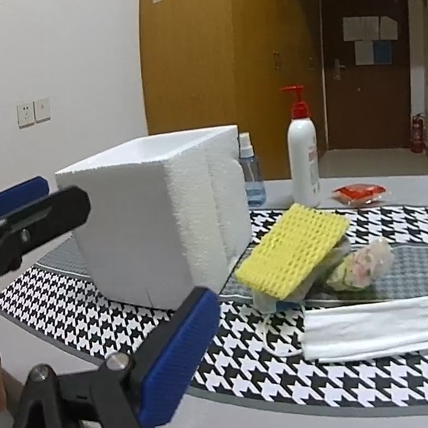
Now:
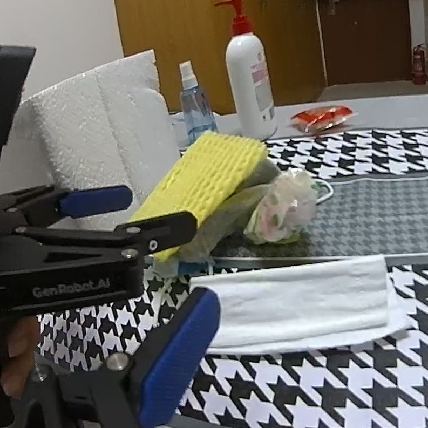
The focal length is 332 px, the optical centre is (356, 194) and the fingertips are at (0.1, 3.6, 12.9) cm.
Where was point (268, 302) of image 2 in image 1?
[365, 326]
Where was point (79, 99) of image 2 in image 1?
[193, 165]
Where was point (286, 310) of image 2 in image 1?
[377, 331]
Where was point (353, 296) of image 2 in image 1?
[421, 320]
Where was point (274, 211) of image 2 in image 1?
[367, 267]
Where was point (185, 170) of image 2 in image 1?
[286, 233]
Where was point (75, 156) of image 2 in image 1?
[192, 212]
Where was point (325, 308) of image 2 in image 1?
[403, 329]
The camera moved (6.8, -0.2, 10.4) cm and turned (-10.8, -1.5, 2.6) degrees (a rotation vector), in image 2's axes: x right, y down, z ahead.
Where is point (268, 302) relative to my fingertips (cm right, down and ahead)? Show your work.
Same point in image 1: (365, 326)
Lens distortion: too large to triangulate
Depth: about 17.4 cm
Right of the camera: about -4.9 cm
Down from the camera: about 6.0 cm
Offset = (right, down, depth) - fingertips = (-4.9, 6.0, 17.4) - (0.1, 3.6, 12.9) = (-5.0, 2.4, 4.5) cm
Between the fingers? no
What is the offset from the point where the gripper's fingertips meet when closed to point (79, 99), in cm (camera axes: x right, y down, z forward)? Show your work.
Same point in image 1: (193, 165)
Lens distortion: too large to triangulate
Depth: about 17.9 cm
Right of the camera: about -21.3 cm
Down from the camera: about -7.4 cm
Offset = (right, down, depth) - fingertips = (-21.3, -7.4, 17.9) - (0.1, 3.6, 12.9) = (-21.4, -11.0, 5.0) cm
Between the fingers? no
